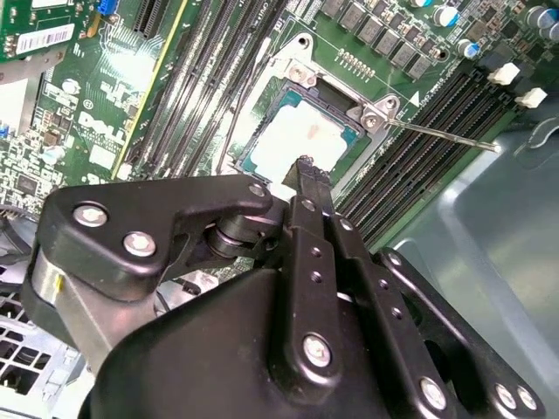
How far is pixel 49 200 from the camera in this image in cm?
6.8

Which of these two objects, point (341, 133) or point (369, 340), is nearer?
point (369, 340)

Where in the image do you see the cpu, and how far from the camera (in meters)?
(307, 140), 0.188 meters

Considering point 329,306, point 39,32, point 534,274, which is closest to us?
point 329,306

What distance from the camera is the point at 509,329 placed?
0.464 ft

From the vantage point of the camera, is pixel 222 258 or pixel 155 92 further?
pixel 155 92

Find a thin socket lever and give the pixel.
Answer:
(437, 133)

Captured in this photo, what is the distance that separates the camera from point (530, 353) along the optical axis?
0.130 meters

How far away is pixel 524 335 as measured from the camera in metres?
0.135

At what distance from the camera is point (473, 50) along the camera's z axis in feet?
0.522

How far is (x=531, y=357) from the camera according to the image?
12.9cm

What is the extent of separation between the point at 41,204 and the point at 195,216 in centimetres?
18.9

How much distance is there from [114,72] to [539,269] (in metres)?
0.219

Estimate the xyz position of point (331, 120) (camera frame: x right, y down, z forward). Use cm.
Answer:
(2.8, -4.6, 18.3)

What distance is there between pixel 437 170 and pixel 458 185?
0.019 metres

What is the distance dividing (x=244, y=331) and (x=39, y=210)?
0.224 m

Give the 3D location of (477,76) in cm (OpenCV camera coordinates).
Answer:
(9.4, -6.2, 16.2)

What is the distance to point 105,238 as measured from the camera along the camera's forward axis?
66 millimetres

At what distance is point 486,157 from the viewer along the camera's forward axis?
19.7cm
